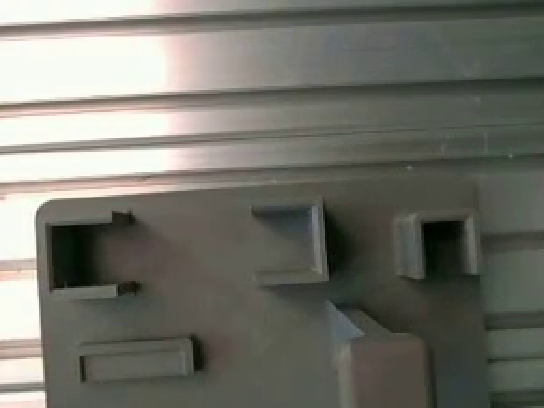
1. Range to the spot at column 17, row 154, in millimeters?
376 millimeters.
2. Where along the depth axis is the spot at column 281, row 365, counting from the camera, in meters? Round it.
0.36 meters.
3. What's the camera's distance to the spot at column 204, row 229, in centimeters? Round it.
37 centimeters.
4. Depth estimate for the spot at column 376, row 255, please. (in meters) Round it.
0.37 meters.
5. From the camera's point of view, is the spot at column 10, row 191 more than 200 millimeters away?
Yep.
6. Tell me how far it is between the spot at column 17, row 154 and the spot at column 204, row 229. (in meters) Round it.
0.10 meters.
